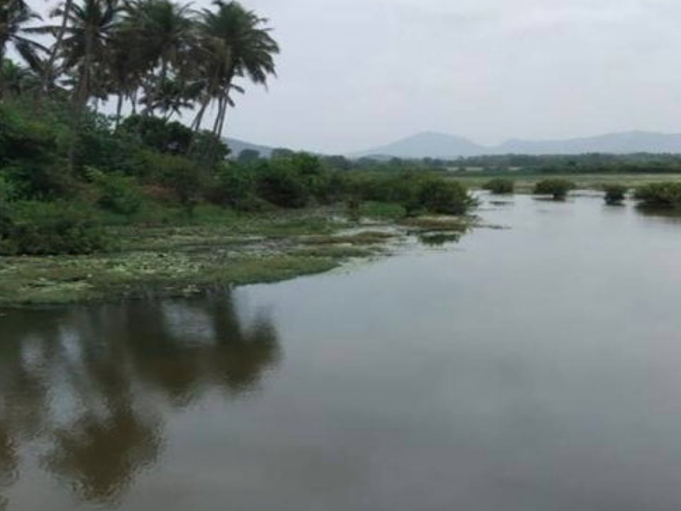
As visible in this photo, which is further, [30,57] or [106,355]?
[30,57]

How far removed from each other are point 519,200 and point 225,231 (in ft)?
91.1

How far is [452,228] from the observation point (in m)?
30.7

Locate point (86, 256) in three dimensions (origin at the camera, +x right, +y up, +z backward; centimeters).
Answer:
(-666, -4, -2067)

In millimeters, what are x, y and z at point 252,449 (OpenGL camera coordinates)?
(-848, -1870, -7541)

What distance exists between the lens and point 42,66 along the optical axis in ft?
112

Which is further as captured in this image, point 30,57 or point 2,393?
point 30,57

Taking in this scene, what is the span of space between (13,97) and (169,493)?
150 feet

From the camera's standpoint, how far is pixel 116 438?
25.6 ft

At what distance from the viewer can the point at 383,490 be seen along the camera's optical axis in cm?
660

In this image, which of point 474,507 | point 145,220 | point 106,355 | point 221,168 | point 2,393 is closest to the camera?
point 474,507

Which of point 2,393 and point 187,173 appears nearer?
point 2,393

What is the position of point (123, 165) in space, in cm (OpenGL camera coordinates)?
(-919, 379, -3351)

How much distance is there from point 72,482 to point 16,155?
2144 centimetres

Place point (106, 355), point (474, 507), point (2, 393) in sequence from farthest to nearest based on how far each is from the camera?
1. point (106, 355)
2. point (2, 393)
3. point (474, 507)

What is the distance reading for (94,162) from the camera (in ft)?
108

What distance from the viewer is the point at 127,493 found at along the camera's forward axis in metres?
6.52

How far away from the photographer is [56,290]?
15.3 metres

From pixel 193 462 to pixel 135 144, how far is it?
1210 inches

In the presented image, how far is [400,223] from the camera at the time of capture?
1320 inches

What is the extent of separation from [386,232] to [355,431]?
20743 millimetres

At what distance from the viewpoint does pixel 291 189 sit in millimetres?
39619

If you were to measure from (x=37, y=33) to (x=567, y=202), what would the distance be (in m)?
31.4
